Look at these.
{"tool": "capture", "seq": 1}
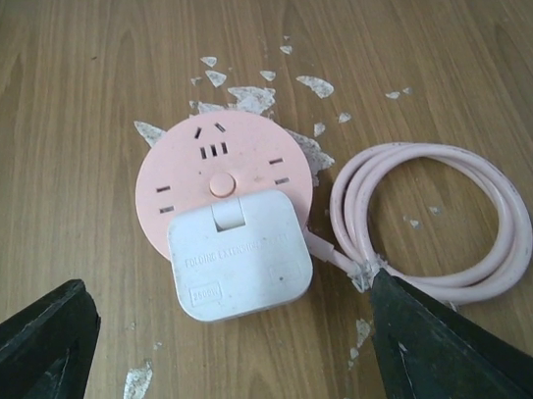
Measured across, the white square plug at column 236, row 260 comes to 6.3 centimetres.
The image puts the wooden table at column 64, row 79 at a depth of 29.7 centimetres.
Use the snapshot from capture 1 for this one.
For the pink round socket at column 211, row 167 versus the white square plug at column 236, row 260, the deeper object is the pink round socket.
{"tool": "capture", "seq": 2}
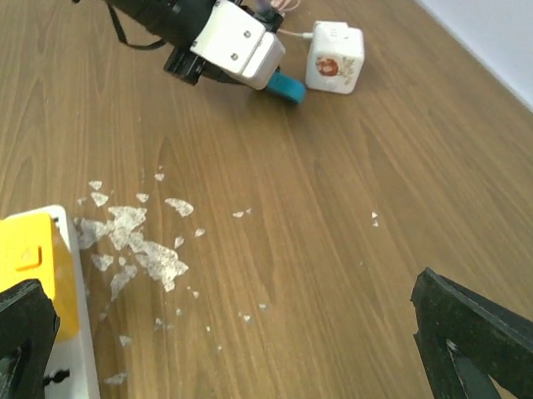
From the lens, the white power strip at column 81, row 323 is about 25.3 centimetres away.
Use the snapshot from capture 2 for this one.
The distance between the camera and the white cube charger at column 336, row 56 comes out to 41.8 centimetres.
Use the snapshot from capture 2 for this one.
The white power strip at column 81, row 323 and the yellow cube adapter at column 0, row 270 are 7.5 centimetres apart.
